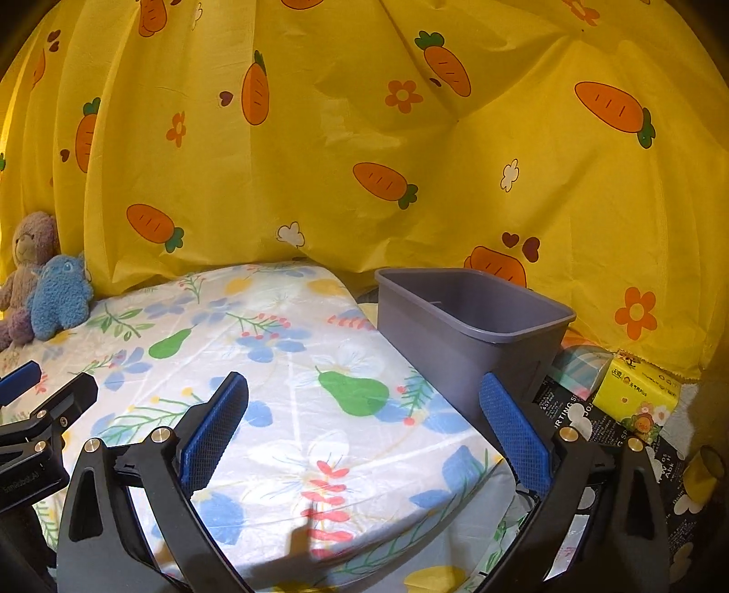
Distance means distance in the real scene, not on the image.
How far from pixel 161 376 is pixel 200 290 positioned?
0.269 meters

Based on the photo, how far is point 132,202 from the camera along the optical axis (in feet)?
1.497

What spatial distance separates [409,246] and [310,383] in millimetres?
500

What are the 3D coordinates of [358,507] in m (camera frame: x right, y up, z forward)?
(-0.003, -0.156, 0.169)

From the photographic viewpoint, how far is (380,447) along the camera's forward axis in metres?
0.224

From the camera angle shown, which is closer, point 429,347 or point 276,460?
point 276,460

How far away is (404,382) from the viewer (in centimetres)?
30.3

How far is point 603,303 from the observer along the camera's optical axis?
13.75 inches

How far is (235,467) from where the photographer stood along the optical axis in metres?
0.193

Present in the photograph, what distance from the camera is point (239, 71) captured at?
1.180ft

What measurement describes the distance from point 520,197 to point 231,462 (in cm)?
59.5

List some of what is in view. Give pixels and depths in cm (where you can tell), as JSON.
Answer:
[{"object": "yellow tissue pack", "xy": [638, 402]}, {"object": "grey plastic bin", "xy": [460, 329], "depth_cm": 24.4}, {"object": "black printed bag", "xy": [587, 420], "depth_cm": 30.6}, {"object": "flower-print bed cover", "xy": [295, 388], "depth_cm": 29.3}]

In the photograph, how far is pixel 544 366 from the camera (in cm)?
32.1

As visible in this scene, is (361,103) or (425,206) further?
(425,206)

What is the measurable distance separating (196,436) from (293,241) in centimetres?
53.8

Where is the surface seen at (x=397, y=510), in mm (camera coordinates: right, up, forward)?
(27, -158, 166)

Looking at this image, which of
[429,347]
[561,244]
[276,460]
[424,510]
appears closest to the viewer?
[424,510]

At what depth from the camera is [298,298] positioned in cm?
48.0
